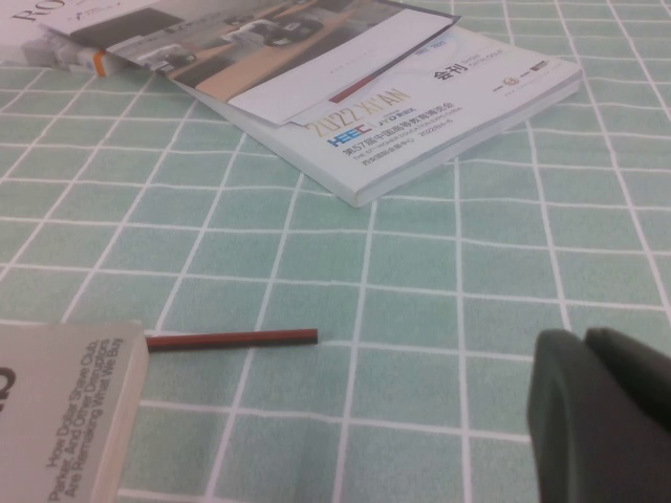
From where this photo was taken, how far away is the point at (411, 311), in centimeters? Around 30.4 centimeters.
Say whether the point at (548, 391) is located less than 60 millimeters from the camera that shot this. No
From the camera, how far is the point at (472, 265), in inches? Approximately 12.8 inches.
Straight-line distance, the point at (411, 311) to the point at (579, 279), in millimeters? Around 86 millimeters.
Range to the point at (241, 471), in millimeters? I'd say 245 millimeters.
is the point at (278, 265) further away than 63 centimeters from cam No
